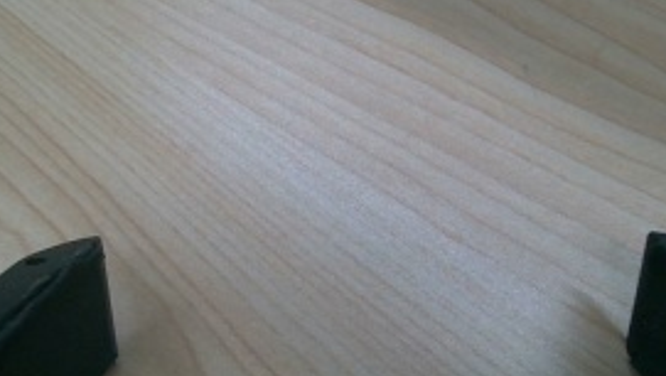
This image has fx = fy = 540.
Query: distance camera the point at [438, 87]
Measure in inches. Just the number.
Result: 5.1
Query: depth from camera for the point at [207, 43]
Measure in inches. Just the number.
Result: 5.3
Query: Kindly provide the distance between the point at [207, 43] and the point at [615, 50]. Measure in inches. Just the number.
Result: 4.0
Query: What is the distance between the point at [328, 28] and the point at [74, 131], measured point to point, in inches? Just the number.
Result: 2.6
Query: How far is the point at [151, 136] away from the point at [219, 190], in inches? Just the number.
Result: 0.9
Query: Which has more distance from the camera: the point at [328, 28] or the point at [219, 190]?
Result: point at [328, 28]
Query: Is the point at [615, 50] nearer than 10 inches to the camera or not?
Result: yes
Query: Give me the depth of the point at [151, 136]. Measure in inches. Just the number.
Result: 4.8
